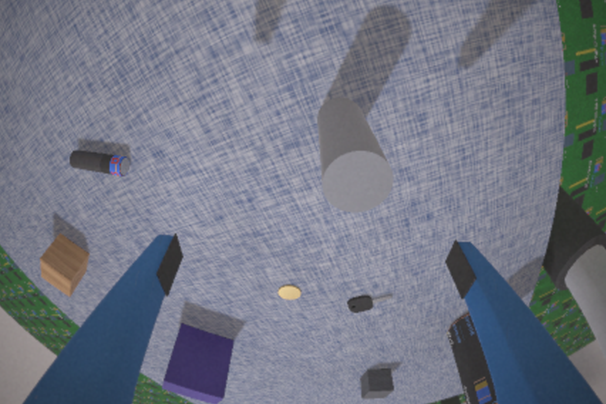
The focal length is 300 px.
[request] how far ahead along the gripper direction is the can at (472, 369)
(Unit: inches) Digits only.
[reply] 0.6
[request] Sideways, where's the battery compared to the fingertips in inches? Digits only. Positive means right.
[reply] -5.9
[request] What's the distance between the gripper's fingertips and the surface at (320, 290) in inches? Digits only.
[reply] 6.5
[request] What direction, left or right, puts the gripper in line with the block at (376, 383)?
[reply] right
